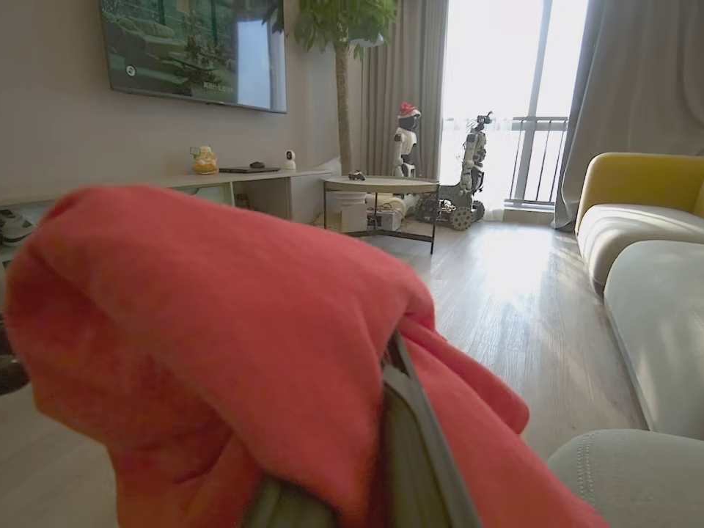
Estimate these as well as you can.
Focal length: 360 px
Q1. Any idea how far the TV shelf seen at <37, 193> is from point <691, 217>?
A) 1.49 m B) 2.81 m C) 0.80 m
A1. B

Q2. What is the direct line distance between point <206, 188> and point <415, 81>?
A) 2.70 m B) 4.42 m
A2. A

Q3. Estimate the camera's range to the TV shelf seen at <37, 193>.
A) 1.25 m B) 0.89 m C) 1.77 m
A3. A

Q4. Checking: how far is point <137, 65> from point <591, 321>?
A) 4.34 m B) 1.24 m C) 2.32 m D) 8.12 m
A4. C

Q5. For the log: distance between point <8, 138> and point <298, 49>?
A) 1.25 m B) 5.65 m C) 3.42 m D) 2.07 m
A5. D

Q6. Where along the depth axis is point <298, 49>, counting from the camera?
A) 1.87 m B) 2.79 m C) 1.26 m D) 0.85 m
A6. B

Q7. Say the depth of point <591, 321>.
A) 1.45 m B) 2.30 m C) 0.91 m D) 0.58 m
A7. A

